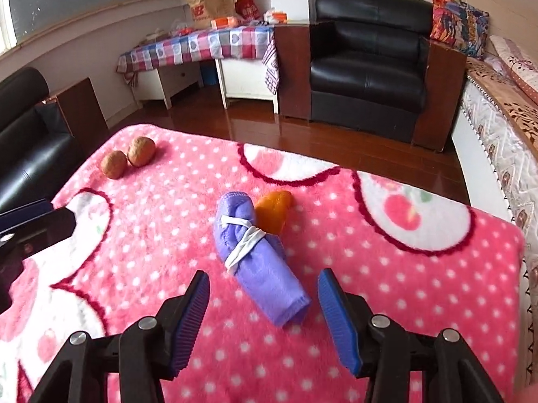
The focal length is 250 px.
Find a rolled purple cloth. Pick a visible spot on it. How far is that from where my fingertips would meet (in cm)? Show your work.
Where the fingertips would meet: pixel (267, 280), depth ≈ 12.9 cm
Rolled purple cloth: pixel (258, 257), depth ≈ 14.6 cm
Ahead = object depth - fingertip depth = 14.6 - 12.9 = 1.7 cm
Right of the fingertips ≈ -0.6 cm
Down from the fingertips ≈ -0.9 cm
Total distance = √(ahead² + right² + down²) = √(1.7² + (-0.6)² + (-0.9)²) = 2.0 cm
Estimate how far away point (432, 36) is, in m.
0.88
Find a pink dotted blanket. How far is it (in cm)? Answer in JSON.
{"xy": [410, 286], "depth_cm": 14.8}
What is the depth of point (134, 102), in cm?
170.3
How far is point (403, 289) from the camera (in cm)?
14.8
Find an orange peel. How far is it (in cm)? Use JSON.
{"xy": [274, 211], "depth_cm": 18.9}
